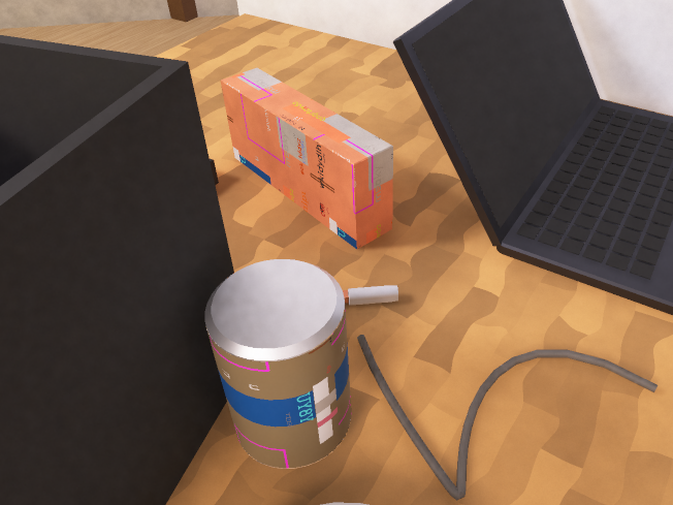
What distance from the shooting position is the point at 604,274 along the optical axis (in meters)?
0.467

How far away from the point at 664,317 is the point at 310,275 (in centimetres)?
28.5

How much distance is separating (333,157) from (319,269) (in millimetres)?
163

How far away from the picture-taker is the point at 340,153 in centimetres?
47.8

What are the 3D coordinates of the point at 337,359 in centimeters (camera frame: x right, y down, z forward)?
(0.0, 5.8, 33.0)

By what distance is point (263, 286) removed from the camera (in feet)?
1.102

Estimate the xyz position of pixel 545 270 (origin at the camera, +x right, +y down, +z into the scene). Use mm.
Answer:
(172, 14, 491)

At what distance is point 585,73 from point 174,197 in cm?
53.3

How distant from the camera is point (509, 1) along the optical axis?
1.844ft

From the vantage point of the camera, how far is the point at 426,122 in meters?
0.681

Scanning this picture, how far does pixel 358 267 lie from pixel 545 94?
0.875 feet

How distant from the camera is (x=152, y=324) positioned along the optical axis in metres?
0.312

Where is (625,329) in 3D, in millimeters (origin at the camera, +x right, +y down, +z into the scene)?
(214, 58, 439)

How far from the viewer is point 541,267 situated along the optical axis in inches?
19.32

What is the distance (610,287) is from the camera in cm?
46.3

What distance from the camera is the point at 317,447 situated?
14.25 inches
